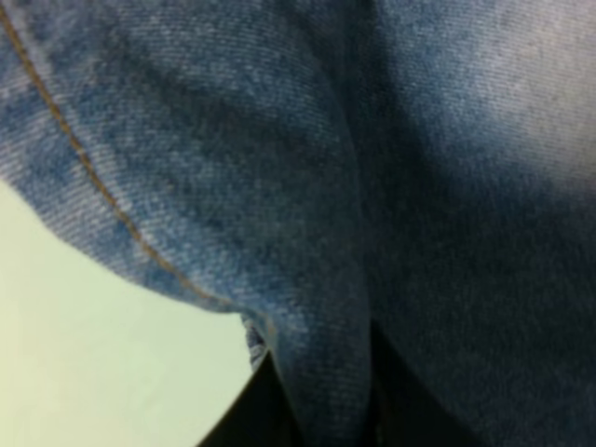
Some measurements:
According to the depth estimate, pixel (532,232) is 128 millimeters from the camera.
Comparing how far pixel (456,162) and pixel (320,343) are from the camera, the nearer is pixel (320,343).
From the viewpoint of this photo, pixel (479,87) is 128 millimeters away.
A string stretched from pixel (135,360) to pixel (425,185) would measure 92 millimeters.
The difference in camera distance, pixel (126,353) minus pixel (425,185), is 29 millimeters.
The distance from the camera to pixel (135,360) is 157 millimeters.
